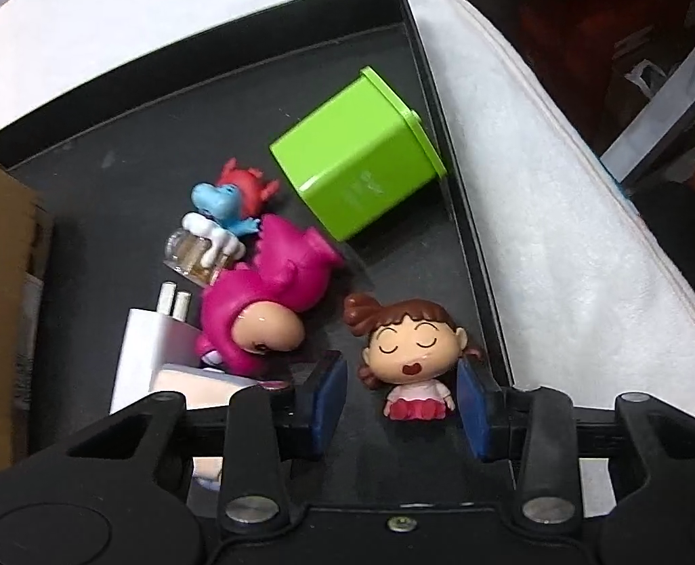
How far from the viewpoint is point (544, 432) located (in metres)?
0.076

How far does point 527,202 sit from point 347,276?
0.260 feet

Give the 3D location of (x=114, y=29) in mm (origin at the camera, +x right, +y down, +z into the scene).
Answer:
(-197, -200, 345)

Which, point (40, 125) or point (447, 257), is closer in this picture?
point (447, 257)

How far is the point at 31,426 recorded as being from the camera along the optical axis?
8.93 inches

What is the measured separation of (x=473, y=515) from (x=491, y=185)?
162mm

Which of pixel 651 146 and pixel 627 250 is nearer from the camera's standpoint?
pixel 627 250

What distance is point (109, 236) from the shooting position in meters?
0.252

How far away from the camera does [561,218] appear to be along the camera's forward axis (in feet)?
0.608

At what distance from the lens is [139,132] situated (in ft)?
0.891

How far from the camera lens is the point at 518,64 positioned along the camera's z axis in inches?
8.92

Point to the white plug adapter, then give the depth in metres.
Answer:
[153, 352], 0.182 metres

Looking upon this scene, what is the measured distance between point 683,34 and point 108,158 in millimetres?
651

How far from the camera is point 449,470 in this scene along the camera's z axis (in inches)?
6.83

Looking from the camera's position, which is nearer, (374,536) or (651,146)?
(374,536)

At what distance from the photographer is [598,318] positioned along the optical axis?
168 millimetres

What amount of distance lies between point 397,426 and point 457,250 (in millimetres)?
73

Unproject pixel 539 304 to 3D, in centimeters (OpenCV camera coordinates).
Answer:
(7.0, 0.9, 17.6)
